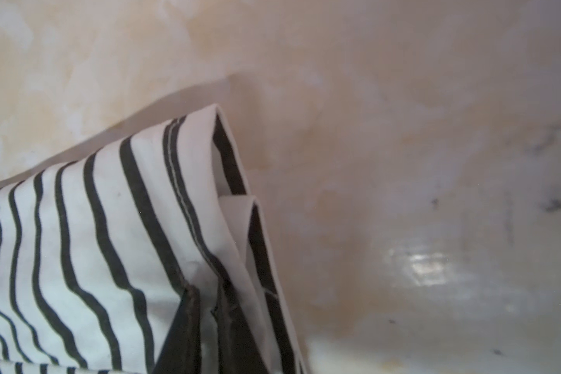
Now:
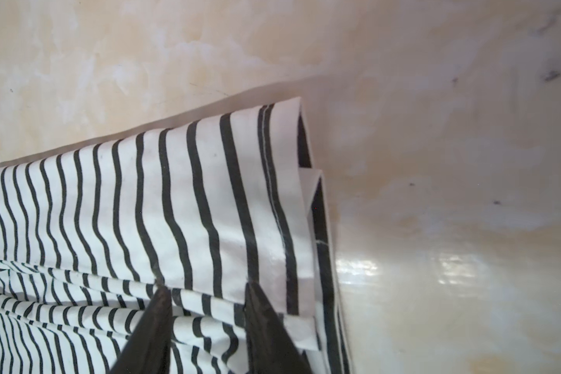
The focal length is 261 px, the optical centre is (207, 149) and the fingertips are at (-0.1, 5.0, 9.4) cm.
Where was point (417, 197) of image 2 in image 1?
[399, 338]
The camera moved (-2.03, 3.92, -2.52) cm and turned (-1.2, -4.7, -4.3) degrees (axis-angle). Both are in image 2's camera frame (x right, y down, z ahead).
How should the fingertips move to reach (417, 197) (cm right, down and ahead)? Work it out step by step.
In image 1: (399, 338)
Lens distortion: small
Corrected for the turn = (399, 338) rotated by (1.2, 4.7, 4.3) degrees = (415, 357)
Parallax in y = 357 − 197 = 160 px
Pixels from centre = 357 − 149 = 208 px
Depth = (focal length × move down − pixels from centre × move ahead) ÷ parallax = (261 × 3.92 − 208 × (-2.52)) ÷ 160 = (1023.12 − (-524.16)) ÷ 160 = 1547.28 ÷ 160 = 9.7 cm
Right of the camera = (x − centre x) × depth ÷ focal length = (417 − 207) × 9.7 ÷ 261 = 7.8 cm
Down from the camera = (y − centre y) × depth ÷ focal length = (197 − 149) × 9.7 ÷ 261 = 1.8 cm
From the fingertips = (right, down, depth) − fingertips = (7.8, 1.8, 9.7) − (-0.1, 5.0, 9.4) = (7.9, -3.2, 0.3) cm
Between the fingers? no
